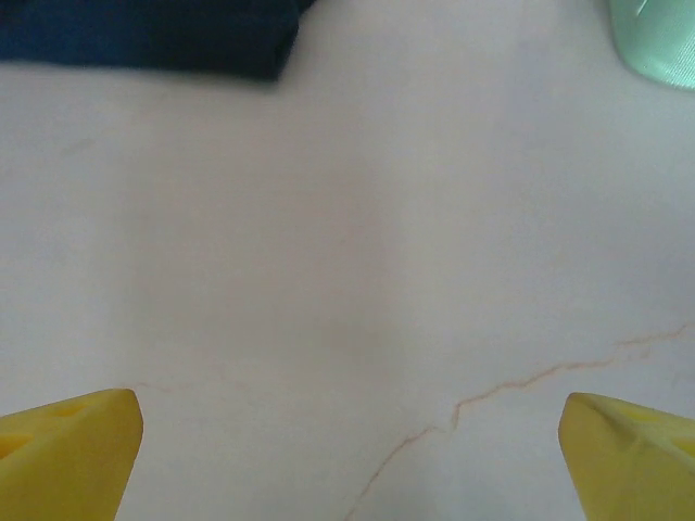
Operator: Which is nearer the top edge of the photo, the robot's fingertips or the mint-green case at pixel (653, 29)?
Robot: the mint-green case at pixel (653, 29)
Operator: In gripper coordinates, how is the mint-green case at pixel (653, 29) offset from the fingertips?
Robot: 16.9 centimetres right / 8.1 centimetres up / 20.3 centimetres forward
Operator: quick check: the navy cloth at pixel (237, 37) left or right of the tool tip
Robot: left
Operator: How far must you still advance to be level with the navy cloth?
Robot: 23.8 centimetres
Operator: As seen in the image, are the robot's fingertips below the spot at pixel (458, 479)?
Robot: no
